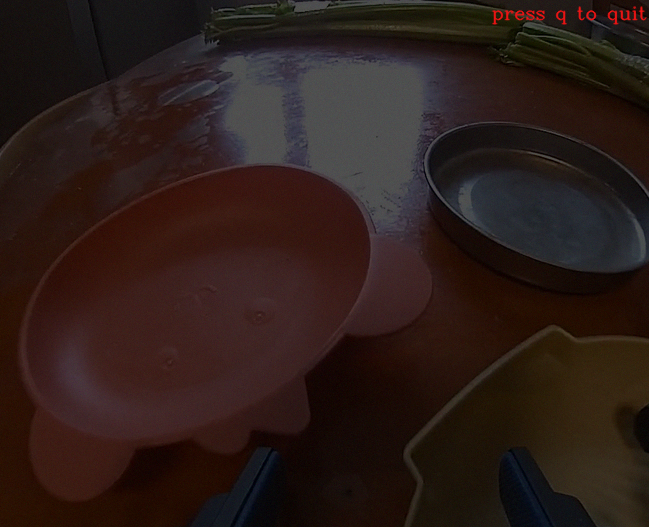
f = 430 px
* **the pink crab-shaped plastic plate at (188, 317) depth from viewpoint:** 18 cm
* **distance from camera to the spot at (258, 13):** 47 cm
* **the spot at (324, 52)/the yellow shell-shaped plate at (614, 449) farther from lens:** the spot at (324, 52)
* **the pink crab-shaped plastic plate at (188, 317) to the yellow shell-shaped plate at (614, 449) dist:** 18 cm
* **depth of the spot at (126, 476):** 13 cm
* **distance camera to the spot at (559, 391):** 13 cm
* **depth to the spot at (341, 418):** 14 cm
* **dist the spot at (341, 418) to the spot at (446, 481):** 5 cm
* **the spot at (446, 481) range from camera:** 11 cm
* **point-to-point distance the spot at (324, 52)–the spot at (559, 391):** 42 cm
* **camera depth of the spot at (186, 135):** 31 cm
